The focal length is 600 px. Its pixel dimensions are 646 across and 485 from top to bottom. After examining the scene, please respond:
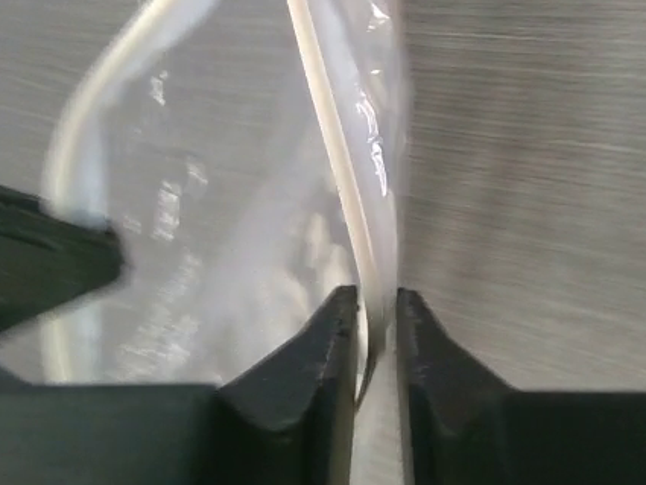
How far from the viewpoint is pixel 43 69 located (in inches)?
21.06

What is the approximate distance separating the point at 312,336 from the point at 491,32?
0.853ft

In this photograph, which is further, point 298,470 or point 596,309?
point 596,309

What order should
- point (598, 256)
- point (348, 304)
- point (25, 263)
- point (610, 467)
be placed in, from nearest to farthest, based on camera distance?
point (610, 467)
point (348, 304)
point (25, 263)
point (598, 256)

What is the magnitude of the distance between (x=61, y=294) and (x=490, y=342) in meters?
0.223

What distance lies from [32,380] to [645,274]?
496 millimetres

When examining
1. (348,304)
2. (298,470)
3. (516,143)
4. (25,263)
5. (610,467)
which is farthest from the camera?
(516,143)

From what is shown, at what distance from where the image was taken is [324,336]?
11.0 cm

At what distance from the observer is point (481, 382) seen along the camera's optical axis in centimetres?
8.7

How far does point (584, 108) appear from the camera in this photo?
0.287 m

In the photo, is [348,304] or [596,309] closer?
[348,304]

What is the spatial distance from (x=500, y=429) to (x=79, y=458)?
0.025m

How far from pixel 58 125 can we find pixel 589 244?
1.432ft

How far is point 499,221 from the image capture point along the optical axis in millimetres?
311

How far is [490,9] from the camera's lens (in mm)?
315

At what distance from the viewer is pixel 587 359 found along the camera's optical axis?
0.285 m

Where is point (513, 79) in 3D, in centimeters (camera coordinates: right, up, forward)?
(10.1, 8.7, 30.7)

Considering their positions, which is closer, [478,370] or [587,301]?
[478,370]

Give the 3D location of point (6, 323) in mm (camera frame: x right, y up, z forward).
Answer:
(-78, -20, 157)

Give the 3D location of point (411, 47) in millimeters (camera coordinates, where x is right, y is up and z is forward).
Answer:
(51, 113, 339)

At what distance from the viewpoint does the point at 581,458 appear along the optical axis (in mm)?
32

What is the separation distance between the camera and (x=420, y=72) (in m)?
0.335

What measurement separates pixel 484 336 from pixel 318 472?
0.260 m
